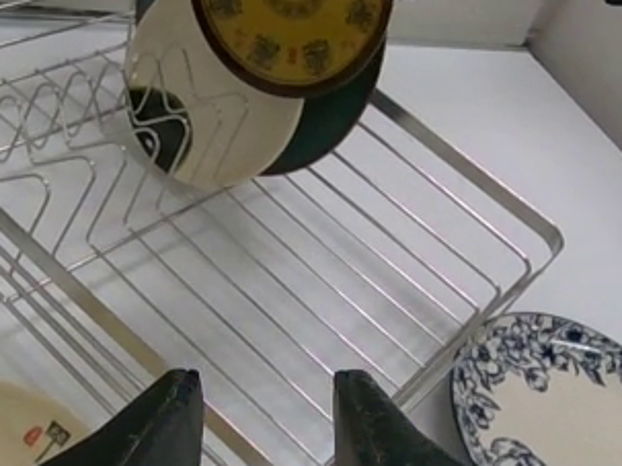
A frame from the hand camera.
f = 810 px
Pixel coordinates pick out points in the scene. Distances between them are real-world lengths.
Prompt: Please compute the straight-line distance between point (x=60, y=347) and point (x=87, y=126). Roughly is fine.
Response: 219 mm

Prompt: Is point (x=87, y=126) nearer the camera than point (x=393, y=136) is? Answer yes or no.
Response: yes

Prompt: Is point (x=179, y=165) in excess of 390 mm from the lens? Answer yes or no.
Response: yes

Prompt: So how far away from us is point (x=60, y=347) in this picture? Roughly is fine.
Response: 478 mm

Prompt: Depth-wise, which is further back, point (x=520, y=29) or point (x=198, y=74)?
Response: point (x=520, y=29)

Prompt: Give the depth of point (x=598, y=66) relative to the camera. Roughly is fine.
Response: 1001 mm

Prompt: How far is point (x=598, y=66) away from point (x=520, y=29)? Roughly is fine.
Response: 110 mm

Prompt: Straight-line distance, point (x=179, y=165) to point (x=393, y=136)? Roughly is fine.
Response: 255 mm

